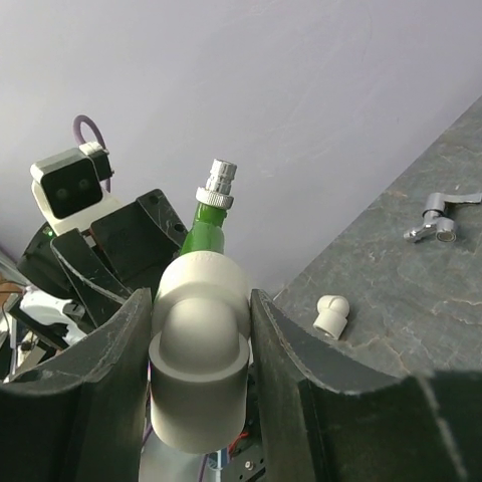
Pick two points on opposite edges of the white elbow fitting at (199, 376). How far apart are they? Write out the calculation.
True size ~ 7.1 cm
Edge pixels: (199, 251), (199, 453)
Size in the image = 453 - 251 = 202 px
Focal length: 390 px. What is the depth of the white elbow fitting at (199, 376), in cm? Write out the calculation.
Distance = focal length * true size / size in the image = 390 * 7.1 / 202 = 13.7 cm
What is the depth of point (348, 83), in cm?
68.9
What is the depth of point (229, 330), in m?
0.129
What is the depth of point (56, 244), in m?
0.268
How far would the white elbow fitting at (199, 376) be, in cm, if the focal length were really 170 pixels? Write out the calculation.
Distance = focal length * true size / size in the image = 170 * 7.1 / 202 = 6.0 cm
